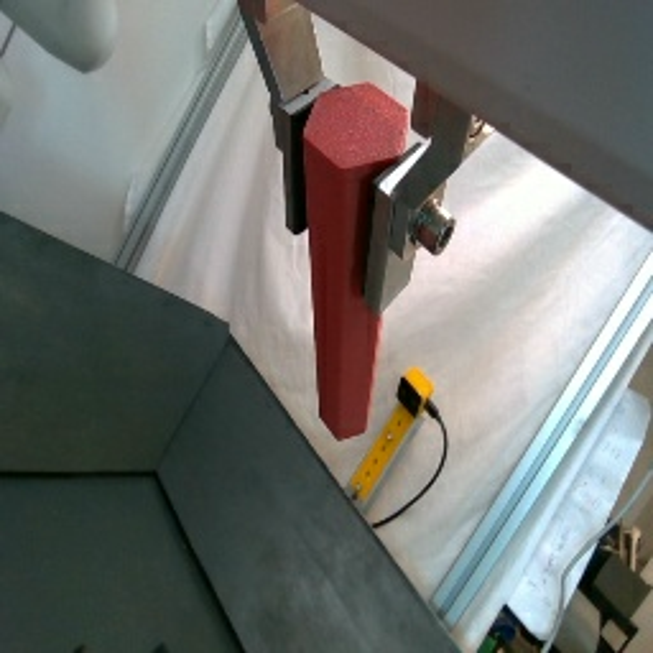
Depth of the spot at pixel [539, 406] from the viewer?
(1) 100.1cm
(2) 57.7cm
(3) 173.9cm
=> 2
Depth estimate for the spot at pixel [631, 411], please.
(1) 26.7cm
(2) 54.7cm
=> 2
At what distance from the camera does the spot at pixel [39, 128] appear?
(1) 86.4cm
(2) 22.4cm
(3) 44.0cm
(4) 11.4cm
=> 1
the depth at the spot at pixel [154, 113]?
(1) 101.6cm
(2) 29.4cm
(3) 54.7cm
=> 1
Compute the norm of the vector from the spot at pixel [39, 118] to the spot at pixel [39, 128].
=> 1.6cm
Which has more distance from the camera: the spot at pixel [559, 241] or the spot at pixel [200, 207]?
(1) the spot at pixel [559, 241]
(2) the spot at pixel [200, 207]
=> 2
